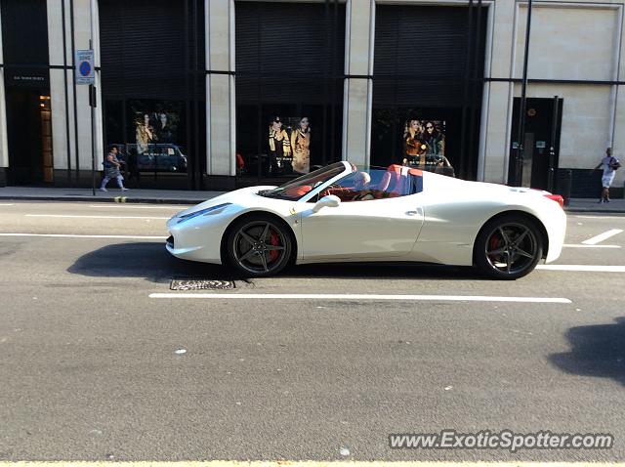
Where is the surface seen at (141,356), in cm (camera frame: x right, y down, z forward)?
(-127, 91, 418)

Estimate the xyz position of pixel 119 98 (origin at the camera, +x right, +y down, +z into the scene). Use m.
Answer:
(-6.58, -4.62, 19.20)

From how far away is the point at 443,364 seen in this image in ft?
13.6

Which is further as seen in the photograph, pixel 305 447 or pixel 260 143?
pixel 260 143

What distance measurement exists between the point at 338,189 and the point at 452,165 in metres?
14.0

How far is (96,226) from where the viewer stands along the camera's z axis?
10250 millimetres

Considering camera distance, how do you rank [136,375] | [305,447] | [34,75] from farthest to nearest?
[34,75], [136,375], [305,447]

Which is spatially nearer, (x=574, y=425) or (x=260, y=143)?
(x=574, y=425)

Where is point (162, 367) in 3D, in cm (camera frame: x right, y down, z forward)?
(-106, 95, 398)

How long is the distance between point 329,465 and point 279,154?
1725 cm

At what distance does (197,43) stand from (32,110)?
20.9ft

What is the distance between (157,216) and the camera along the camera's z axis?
12219 mm

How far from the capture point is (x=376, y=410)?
11.2 feet

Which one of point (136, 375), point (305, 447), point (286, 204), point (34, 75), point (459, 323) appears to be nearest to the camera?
point (305, 447)

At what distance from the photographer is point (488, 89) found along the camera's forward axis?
1909cm

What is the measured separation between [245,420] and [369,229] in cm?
353

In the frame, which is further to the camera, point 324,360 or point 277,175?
point 277,175

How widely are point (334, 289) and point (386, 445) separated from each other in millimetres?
3112

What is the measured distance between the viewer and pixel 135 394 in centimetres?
357

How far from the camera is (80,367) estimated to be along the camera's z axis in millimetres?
3947

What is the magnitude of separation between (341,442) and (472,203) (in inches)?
164

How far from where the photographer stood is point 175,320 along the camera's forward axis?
4.99 m

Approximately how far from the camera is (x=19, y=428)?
123 inches
